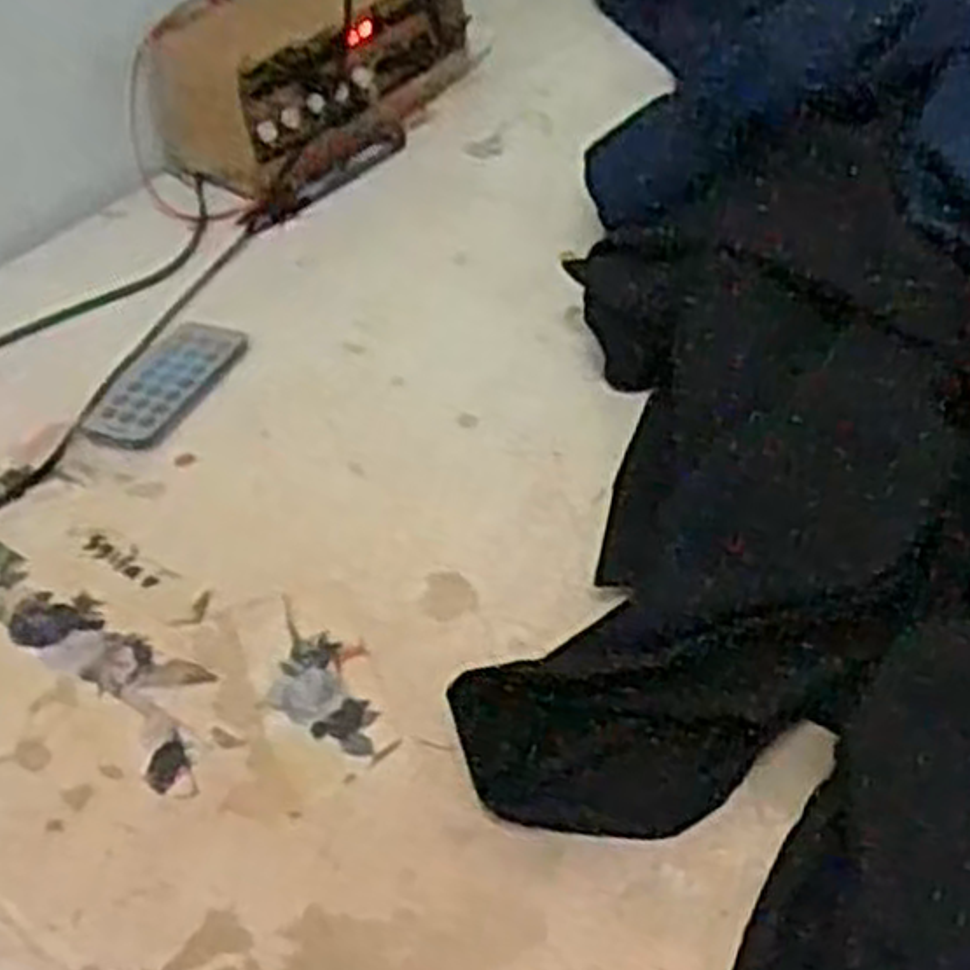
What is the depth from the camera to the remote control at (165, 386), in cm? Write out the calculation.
Edge pixels: (220, 326), (105, 446)
True size parallel to the image plane ≈ 7.8 cm
Apparent size = √((220 - 105)² + (446 - 326)²) = 166 px
Focal length ≈ 1350 px
Depth = focal length × true size / apparent size = 1350 × 7.8 / 166 = 63.4 cm
